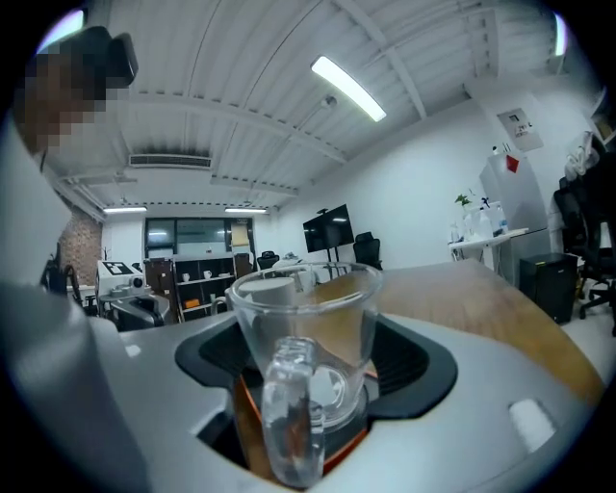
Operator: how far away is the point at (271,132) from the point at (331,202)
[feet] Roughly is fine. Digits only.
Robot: 6
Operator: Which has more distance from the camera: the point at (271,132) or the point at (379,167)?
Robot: point at (379,167)
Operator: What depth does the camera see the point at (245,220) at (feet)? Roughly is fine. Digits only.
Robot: 16
